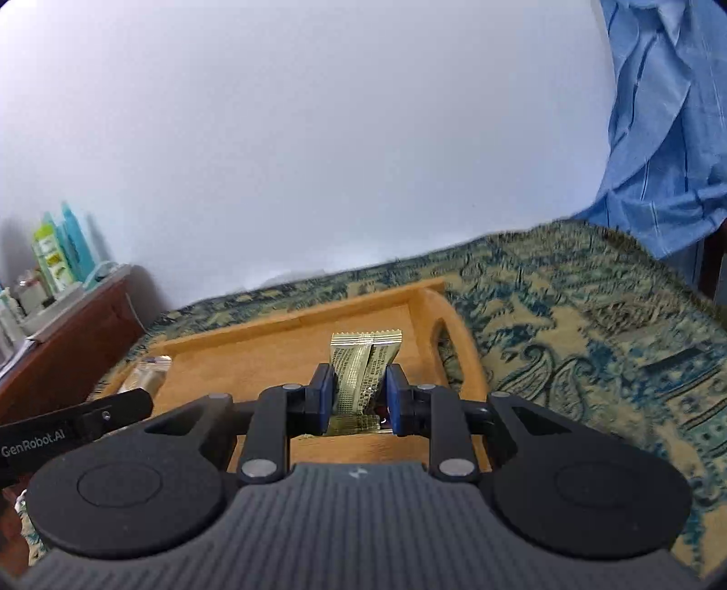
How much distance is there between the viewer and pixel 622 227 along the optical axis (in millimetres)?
417

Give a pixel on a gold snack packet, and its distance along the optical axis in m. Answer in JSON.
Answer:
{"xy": [361, 368], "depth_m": 0.134}

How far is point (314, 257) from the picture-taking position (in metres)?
0.605

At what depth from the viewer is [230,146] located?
1.708ft

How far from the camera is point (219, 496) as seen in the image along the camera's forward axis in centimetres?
4.6

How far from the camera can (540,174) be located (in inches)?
20.12

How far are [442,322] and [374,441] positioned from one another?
0.376 ft

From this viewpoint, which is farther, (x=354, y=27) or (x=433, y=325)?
(x=354, y=27)

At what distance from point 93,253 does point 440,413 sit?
2.801 ft

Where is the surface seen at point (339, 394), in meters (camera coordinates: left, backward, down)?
(0.008, -0.132, 0.042)

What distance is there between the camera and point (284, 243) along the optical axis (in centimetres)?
59.6

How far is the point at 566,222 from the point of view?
46.6cm

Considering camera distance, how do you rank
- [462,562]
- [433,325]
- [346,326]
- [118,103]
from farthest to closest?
[118,103] > [346,326] > [433,325] > [462,562]

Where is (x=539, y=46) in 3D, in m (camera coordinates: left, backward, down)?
(-0.307, -0.407, -0.414)

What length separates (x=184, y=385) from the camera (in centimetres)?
32.2

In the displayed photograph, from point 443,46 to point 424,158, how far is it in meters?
0.199

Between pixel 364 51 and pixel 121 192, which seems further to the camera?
pixel 121 192

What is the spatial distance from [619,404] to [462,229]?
1.429ft
